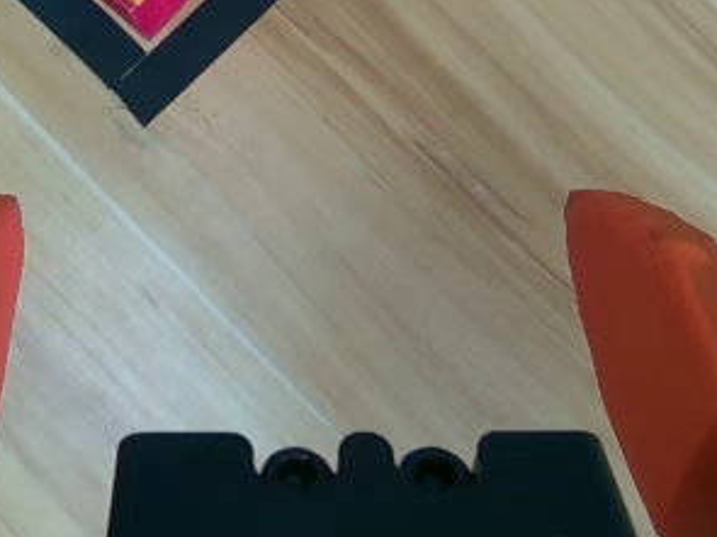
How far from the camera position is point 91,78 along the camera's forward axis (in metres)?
0.351

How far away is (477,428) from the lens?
0.359 m

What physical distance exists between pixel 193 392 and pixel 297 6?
0.150m

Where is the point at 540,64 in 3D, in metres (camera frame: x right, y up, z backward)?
(0.068, 0.077, -0.361)

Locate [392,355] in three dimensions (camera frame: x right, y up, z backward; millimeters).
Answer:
(12, -31, -357)

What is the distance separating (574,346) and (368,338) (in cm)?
7.5

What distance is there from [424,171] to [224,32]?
0.092m

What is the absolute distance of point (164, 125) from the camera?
0.352 metres

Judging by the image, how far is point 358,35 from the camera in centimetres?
35.7

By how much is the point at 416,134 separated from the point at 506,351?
0.086 m

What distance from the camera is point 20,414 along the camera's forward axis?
0.348 meters

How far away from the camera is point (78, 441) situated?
0.349m

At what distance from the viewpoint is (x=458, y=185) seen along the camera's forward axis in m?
0.359

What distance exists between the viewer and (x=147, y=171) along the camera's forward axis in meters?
0.352

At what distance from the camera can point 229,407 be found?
353 mm

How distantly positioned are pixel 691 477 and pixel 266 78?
268mm

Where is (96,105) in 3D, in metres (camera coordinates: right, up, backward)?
(-0.100, 0.062, -0.351)
